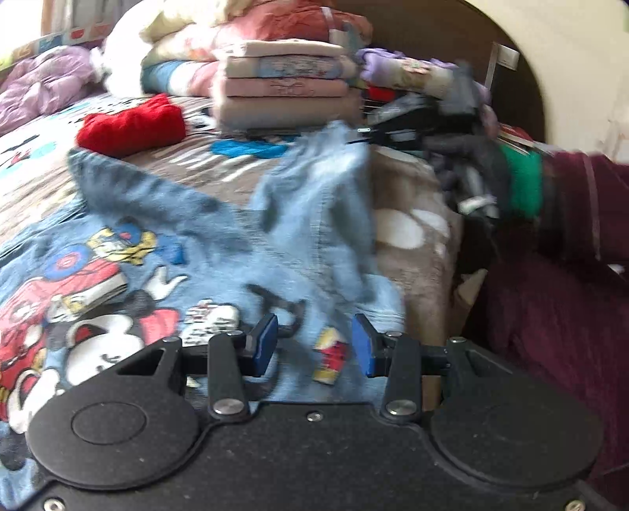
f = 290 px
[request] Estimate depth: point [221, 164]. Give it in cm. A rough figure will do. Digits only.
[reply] 36
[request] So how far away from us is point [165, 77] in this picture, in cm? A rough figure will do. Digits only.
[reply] 69
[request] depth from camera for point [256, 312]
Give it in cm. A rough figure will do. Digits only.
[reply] 19
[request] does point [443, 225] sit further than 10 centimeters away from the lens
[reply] Yes
